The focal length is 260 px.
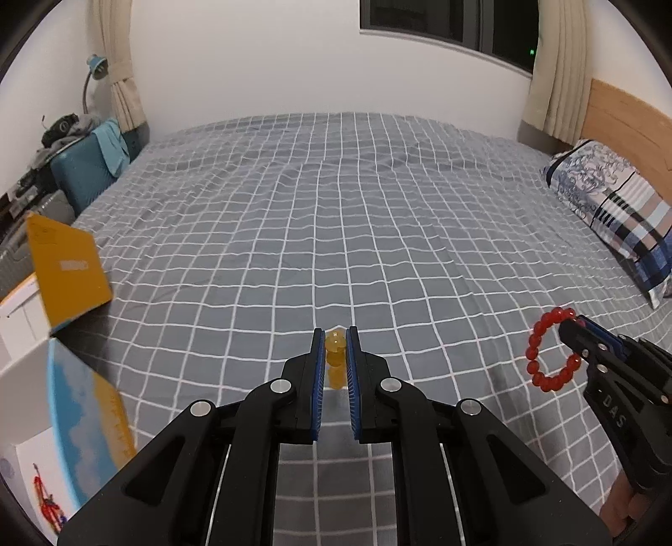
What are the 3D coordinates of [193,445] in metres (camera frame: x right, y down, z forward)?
(-0.034, 0.041, 0.045)

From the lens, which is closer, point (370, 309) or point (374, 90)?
point (370, 309)

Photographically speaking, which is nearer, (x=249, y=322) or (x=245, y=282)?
(x=249, y=322)

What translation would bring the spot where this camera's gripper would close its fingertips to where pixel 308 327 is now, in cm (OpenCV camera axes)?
(-3.0, 2.5, 16.2)

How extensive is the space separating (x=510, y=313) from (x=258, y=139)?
0.85 metres

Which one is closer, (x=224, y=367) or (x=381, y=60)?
(x=224, y=367)

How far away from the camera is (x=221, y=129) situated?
2.671 feet

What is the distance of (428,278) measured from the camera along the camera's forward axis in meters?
0.35

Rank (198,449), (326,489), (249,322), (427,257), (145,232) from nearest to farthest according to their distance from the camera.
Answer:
1. (198,449)
2. (326,489)
3. (249,322)
4. (427,257)
5. (145,232)

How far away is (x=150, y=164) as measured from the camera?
693mm

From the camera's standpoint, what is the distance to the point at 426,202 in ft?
1.76

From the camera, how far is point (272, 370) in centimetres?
25.2

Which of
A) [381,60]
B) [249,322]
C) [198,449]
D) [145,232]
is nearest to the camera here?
[198,449]

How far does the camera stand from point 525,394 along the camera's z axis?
0.22 meters

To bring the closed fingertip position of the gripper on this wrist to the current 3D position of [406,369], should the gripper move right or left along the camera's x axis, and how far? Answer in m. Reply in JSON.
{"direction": "right", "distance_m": 0.077}

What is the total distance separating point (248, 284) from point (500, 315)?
1.151ft

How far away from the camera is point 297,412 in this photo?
66 mm

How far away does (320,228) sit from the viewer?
0.45m

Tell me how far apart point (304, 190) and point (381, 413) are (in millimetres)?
553

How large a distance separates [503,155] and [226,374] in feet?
3.53

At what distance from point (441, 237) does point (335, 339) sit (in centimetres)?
38.1

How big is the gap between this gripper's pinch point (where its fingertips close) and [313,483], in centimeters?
15.3

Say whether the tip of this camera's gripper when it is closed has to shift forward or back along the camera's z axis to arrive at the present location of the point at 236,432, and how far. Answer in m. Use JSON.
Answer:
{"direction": "back", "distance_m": 0.079}

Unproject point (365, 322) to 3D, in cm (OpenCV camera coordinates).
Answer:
(3.6, 5.5, 29.9)

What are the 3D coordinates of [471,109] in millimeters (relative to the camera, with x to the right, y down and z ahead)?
(587, -713, 820)

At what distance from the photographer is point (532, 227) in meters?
0.48

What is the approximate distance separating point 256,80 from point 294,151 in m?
0.43
